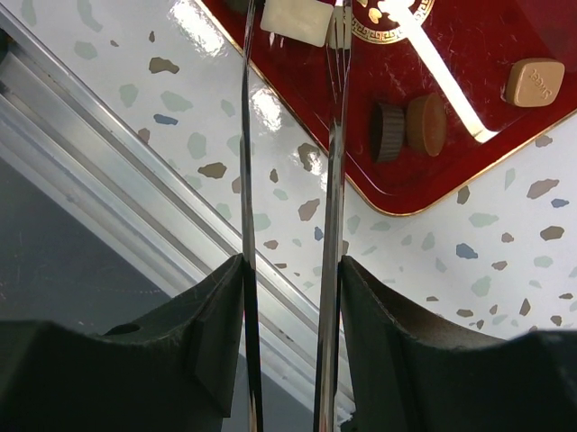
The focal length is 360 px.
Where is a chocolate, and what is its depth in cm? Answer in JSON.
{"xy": [425, 112], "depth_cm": 20.1}
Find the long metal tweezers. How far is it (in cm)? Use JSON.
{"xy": [339, 40], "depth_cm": 20.4}
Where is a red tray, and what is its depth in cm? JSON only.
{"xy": [480, 36], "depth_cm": 20.1}
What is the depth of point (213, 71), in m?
0.222
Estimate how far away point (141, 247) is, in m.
0.283
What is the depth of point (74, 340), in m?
0.039
